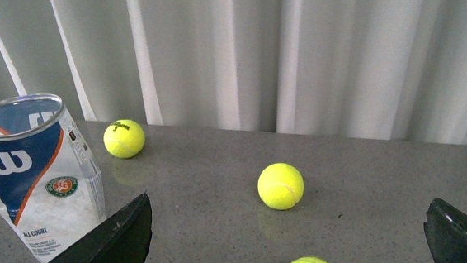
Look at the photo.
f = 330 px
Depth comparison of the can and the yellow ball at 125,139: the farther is the yellow ball.
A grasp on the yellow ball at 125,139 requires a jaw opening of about 6.9 centimetres.
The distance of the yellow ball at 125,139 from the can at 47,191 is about 27.6 centimetres.
